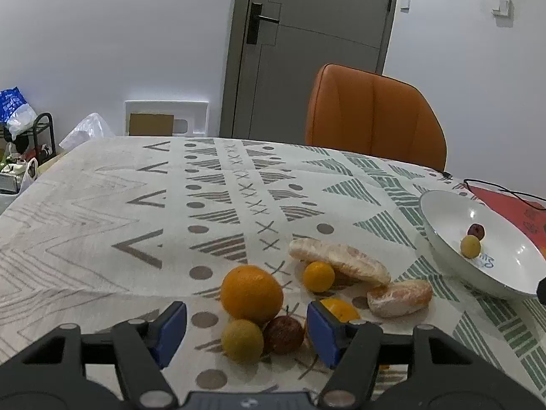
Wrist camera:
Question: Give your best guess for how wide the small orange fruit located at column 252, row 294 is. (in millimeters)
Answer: Approximately 40 mm

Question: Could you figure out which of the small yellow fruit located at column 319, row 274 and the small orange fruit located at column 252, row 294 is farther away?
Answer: The small yellow fruit

